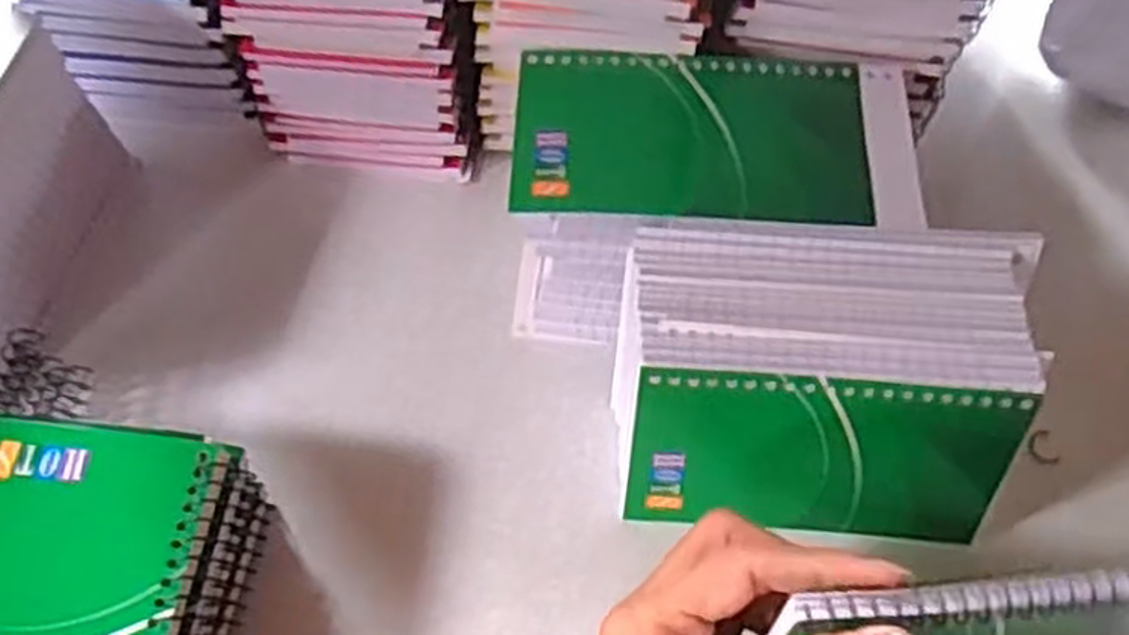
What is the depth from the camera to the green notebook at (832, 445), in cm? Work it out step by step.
Edge pixels: (628, 437), (1013, 466)
Physical size across the line of sight ≈ 13.6 cm
Size in the image = sqrt((1013 - 628)^2 + (466 - 437)^2) = 386 px
Focal length ≈ 1050 px
Depth = focal length * physical size / size in the image = 1050 * 13.6 / 386 = 37.0 cm
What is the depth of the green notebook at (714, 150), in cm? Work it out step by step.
Edge pixels: (511, 134), (914, 145)
Physical size across the line of sight ≈ 15.1 cm
Size in the image = sqrt((914 - 511)^2 + (145 - 134)^2) = 403 px
Depth = focal length * physical size / size in the image = 1050 * 15.1 / 403 = 39.3 cm
